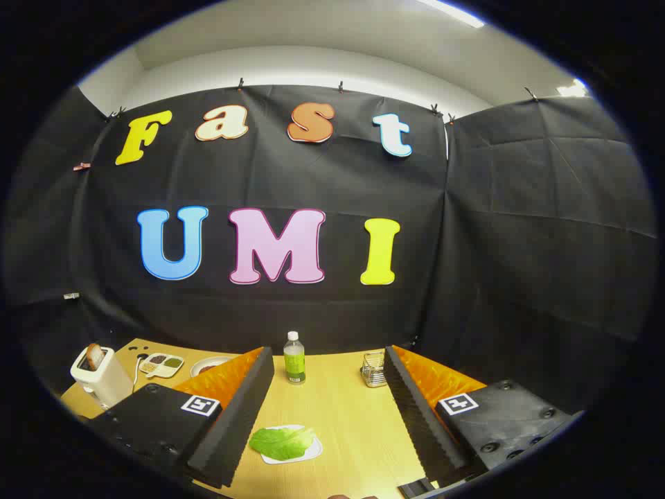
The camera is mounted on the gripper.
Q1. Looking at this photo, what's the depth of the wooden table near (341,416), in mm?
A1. It's roughly 427 millimetres from the lens.

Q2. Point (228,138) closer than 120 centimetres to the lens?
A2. Yes

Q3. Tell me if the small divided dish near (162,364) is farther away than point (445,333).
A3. No

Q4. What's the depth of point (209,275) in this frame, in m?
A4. I'd estimate 0.780 metres.

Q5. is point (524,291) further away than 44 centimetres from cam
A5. Yes

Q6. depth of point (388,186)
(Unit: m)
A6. Close to 1.001 metres.

